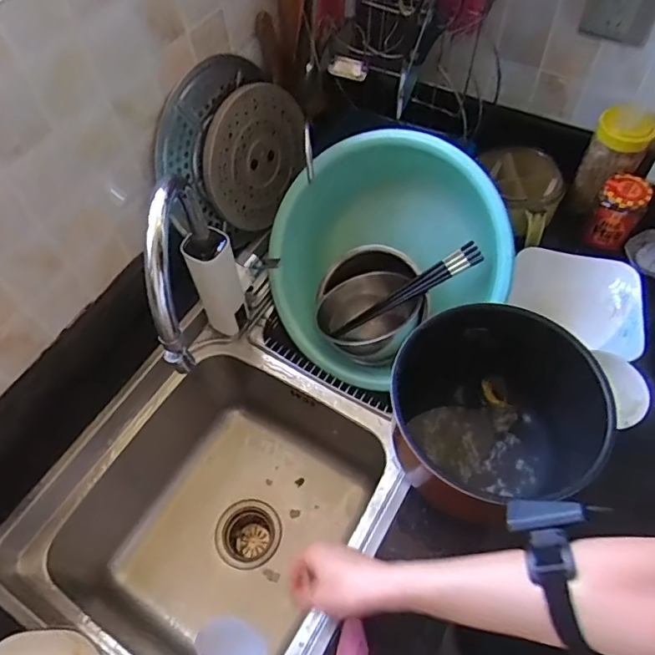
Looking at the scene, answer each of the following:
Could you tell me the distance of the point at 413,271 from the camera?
0.854 meters

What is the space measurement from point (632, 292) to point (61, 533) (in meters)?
0.889

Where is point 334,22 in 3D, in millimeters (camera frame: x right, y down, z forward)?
(10, -441, 768)

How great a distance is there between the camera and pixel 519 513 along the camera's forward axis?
0.478m

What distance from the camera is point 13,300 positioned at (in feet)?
2.045

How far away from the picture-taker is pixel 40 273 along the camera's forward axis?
2.107ft

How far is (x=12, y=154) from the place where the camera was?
1.795ft

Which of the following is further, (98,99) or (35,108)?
(98,99)

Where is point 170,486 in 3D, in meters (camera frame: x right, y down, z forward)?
(-0.281, 0.285, 0.950)

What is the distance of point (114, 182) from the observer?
2.199ft

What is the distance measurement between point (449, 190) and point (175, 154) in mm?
408

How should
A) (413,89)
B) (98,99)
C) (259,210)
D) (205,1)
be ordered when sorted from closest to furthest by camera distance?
(98,99) → (205,1) → (413,89) → (259,210)

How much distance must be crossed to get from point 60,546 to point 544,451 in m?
0.655

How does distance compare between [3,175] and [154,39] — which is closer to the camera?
[3,175]

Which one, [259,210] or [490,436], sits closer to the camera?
[490,436]

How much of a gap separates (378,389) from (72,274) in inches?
18.01

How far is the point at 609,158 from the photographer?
80.9 cm

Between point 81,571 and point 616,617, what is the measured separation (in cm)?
65.8

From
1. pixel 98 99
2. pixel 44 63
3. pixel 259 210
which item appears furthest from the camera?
pixel 259 210

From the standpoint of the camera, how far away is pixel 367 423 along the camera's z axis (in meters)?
0.778

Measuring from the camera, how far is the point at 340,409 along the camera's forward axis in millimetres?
790

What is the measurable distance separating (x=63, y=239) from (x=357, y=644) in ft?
1.899

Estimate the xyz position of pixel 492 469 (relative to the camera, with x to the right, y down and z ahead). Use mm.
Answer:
(211, 182, 677)
